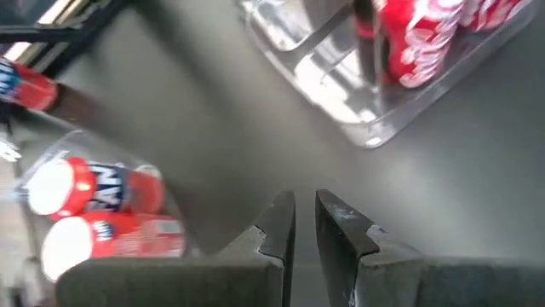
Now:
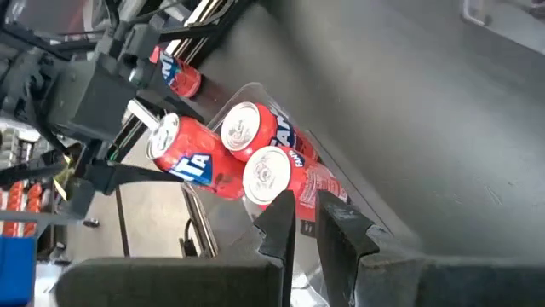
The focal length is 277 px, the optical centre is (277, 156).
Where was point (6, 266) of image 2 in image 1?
out of view
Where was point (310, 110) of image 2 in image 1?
[164, 148]
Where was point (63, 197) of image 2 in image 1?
out of view
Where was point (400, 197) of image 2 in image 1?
hidden
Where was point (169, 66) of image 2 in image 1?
[6, 77]
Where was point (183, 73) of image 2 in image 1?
[29, 84]
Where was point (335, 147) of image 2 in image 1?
[181, 191]
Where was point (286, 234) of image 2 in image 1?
on the gripper
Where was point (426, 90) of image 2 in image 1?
[261, 147]
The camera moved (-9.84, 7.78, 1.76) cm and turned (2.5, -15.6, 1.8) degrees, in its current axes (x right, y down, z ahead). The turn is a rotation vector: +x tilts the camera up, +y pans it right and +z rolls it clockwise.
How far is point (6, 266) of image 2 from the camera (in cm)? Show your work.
Same point in image 1: out of view, so can't triangulate
Depth by eye: about 197.1 cm
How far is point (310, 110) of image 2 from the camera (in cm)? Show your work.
Same point in image 1: (164, 148)
Lens distortion: small
Corrected for the turn = (164, 148) rotated by (-2.5, 15.6, -1.8) degrees = (245, 162)
Disparity in x = 245 - 310 = -65 px
Pixels from centre = 245 - 277 = -32 px
Depth = (focal length * move right - pixels from centre * move ahead) / disparity = (277 * (-9.84) - (-32) * 1.76) / (-65) = (-2725.68 - (-56.32)) / (-65) = -2669.36 / (-65) = 41.1 cm
